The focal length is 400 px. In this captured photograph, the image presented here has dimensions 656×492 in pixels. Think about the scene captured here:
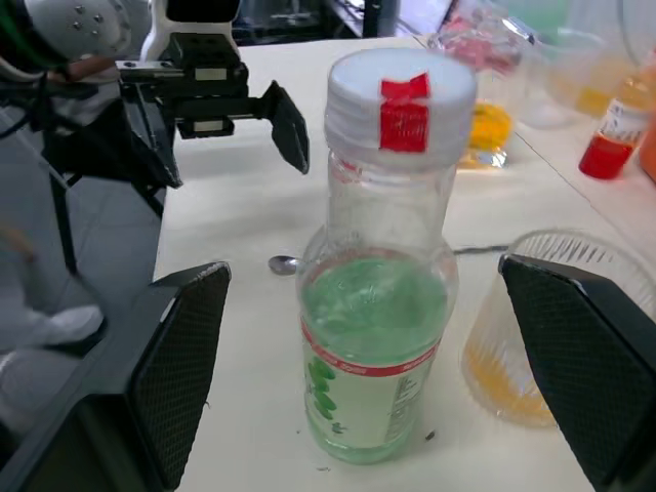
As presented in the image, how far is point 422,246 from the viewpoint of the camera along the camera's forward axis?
0.413ft

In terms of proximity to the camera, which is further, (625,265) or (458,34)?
(458,34)

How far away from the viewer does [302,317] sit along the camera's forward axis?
0.491ft

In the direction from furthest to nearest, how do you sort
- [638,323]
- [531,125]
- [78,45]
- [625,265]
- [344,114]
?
[531,125]
[78,45]
[625,265]
[344,114]
[638,323]

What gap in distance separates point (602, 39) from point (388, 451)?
527 millimetres

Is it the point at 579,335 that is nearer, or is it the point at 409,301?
the point at 579,335

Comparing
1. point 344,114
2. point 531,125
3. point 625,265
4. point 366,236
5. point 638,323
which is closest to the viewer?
point 638,323

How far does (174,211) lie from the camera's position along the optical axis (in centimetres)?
35.2

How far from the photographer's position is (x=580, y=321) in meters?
0.072

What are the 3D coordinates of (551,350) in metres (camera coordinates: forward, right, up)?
(0.082, 0.045, -0.022)

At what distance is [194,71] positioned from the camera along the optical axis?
24.2 cm

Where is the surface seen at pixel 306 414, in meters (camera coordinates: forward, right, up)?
(0.226, -0.014, -0.098)

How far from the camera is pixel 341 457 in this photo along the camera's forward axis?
209 mm

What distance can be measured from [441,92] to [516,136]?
431 mm

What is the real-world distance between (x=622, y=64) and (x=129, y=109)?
20.67 inches

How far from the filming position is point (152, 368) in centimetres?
6.1

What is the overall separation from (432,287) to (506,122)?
30.5cm

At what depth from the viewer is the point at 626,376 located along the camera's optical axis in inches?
2.42

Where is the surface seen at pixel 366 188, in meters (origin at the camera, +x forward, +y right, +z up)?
(0.105, 0.009, 0.014)

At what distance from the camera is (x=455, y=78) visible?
93 millimetres

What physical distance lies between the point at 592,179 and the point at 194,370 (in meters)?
0.449

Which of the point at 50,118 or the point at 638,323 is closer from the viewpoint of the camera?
the point at 638,323

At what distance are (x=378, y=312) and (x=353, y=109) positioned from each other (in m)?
0.071
